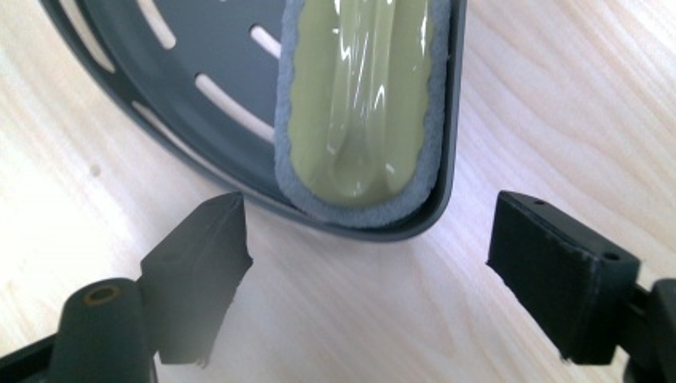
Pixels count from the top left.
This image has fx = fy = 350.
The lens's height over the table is 7.5 inches.
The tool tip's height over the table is 3.1 inches.
